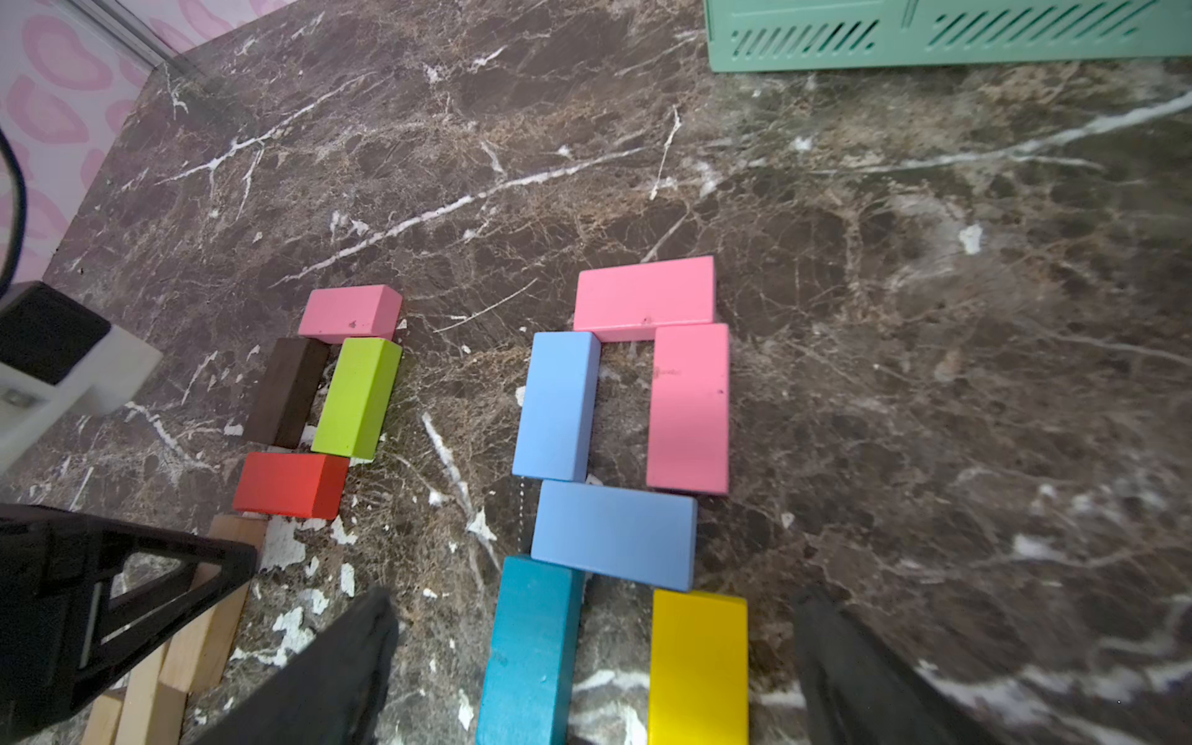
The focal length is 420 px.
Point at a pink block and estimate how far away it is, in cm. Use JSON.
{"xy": [348, 312], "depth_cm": 24.3}
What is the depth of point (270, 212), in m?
0.336
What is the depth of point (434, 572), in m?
0.191
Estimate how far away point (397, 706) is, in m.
0.179
